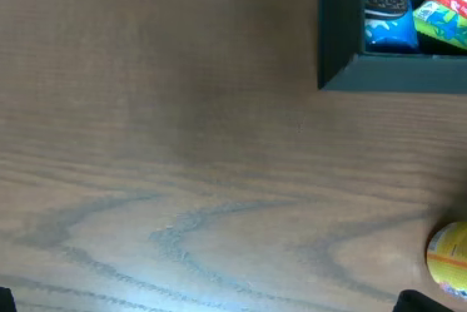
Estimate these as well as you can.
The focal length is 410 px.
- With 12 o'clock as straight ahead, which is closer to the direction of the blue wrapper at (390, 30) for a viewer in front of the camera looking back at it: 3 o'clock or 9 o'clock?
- 9 o'clock.
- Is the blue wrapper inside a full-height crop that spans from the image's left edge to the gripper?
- No.
